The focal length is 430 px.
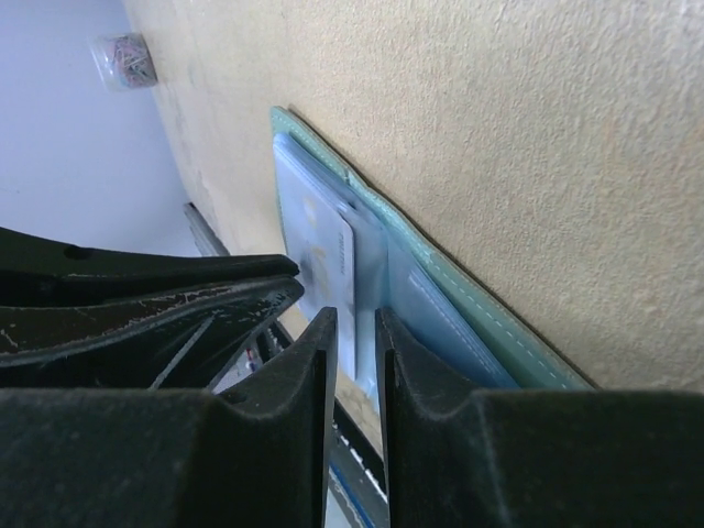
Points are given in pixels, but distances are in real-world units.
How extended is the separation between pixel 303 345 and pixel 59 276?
9.9 cm

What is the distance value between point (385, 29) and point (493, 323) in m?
0.07

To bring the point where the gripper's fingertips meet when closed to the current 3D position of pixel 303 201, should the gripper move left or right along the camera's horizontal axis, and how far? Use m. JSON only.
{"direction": "left", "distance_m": 0.020}

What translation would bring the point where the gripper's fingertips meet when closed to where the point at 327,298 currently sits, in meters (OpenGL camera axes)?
(-0.012, 0.004, -0.024)

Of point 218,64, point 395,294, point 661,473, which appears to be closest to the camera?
point 661,473

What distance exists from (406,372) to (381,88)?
7.1 cm

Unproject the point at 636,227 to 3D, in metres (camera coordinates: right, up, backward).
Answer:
(0.041, 0.006, -0.064)

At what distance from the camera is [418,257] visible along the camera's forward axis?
0.378 feet

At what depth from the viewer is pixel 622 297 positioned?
0.07 metres

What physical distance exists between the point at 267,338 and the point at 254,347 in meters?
0.04

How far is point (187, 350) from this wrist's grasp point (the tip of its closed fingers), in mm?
70

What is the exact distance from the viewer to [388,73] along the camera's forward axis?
0.344 feet

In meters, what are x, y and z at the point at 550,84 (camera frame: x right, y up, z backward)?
(0.030, 0.030, -0.068)

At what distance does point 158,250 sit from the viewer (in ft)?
2.33

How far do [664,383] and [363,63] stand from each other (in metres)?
0.10

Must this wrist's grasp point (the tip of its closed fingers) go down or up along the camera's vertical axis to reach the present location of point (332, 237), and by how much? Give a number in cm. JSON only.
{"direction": "up", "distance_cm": 2.7}

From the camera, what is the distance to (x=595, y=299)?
0.245ft

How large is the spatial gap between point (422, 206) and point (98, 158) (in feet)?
2.15

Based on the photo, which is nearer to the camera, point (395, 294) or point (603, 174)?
point (603, 174)

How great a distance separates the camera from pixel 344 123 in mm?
134

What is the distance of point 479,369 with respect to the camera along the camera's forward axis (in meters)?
0.10

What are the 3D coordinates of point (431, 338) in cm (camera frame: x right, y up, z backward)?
(2.0, -1.9, -12.0)

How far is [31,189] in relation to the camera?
0.59 m

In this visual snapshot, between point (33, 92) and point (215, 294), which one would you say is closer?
point (215, 294)

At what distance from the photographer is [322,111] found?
144 millimetres

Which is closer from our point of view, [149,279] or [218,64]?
[149,279]

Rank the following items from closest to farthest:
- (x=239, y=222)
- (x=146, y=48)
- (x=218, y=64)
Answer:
(x=218, y=64)
(x=239, y=222)
(x=146, y=48)
